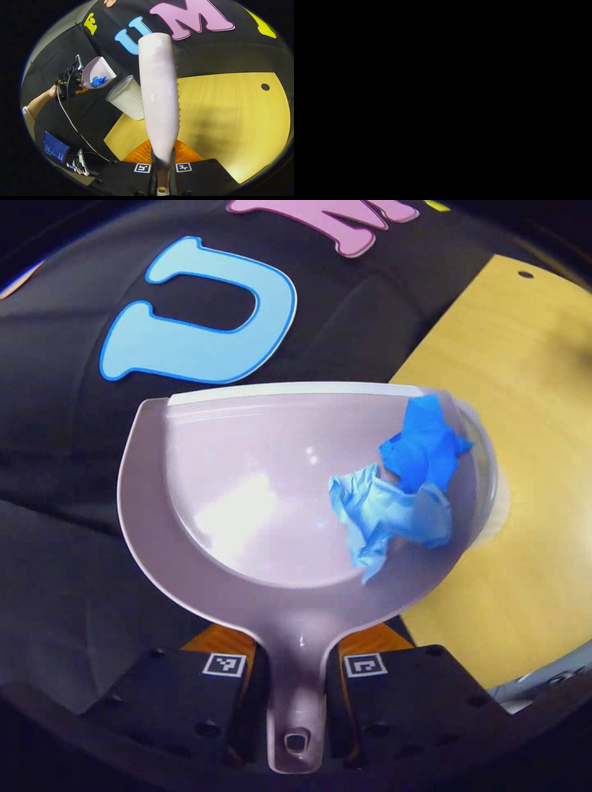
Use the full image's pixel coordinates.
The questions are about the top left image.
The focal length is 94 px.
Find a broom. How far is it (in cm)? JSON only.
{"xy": [159, 93], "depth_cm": 8.7}
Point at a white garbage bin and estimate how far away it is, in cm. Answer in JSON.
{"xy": [126, 98], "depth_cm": 41.7}
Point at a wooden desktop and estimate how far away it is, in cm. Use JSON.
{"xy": [230, 114], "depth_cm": 28.7}
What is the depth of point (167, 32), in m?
0.38
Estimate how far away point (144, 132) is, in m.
0.42
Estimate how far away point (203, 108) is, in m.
0.37
